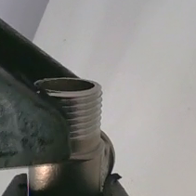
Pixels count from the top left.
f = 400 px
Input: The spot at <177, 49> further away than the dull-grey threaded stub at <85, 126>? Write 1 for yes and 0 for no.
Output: 1
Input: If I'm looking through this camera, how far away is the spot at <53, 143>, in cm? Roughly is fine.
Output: 10 centimetres
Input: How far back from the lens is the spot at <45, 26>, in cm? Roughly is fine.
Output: 65 centimetres
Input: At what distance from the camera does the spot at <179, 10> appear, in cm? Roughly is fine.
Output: 39 centimetres
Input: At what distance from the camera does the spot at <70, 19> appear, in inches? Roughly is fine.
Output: 23 inches
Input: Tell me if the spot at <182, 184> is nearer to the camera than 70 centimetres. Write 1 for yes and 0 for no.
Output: 1
